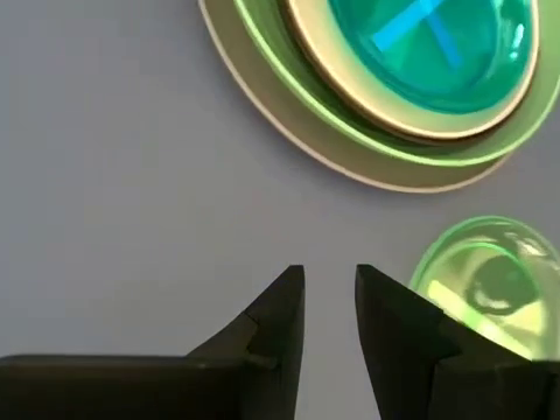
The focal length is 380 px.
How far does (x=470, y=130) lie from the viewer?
22.0cm

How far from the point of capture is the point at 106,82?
0.638 feet

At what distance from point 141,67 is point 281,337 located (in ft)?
0.601

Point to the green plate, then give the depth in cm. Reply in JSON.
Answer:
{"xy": [551, 84], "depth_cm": 24.5}

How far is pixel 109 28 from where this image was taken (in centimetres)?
19.8

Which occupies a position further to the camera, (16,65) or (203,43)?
(203,43)

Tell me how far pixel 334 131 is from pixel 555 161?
0.679 feet

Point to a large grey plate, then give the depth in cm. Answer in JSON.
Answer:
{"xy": [265, 111], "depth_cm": 20.2}

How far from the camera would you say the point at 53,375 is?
35 millimetres

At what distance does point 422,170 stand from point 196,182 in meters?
0.132

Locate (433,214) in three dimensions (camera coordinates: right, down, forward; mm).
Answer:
(103, 3, 249)

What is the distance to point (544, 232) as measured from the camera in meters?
0.280

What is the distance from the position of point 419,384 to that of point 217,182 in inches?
6.35

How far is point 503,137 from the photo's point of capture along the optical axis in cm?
22.8

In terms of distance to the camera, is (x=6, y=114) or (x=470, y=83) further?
(x=470, y=83)

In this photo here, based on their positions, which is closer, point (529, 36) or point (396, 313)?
point (396, 313)

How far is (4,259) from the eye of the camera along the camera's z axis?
0.172 metres

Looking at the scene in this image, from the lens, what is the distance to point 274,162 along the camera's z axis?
21.8 centimetres

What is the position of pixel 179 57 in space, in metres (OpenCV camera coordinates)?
(-0.055, -0.083, 0.207)
